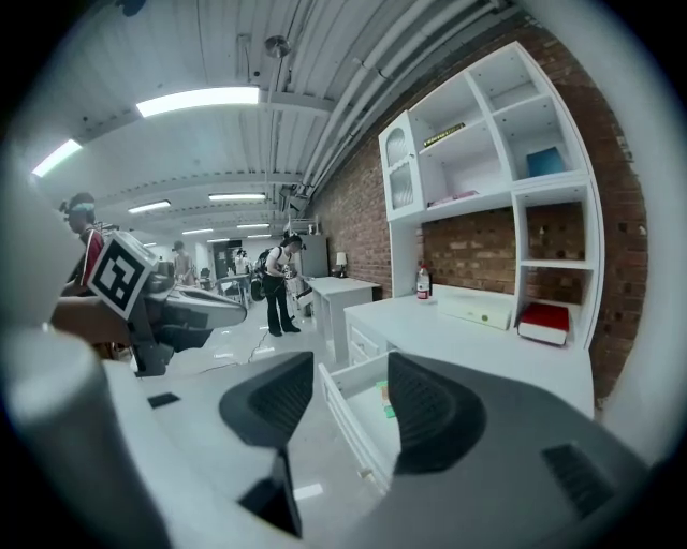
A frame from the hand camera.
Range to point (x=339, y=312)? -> Somewhere near 1.518 metres.
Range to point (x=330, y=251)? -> Somewhere near 3.079 metres.
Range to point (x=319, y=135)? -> Somewhere near 2.050 metres.
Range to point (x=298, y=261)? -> Somewhere near 2.901 metres.
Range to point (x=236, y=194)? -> Somewhere near 2.964 metres.
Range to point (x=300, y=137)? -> Somewhere near 2.053 metres.
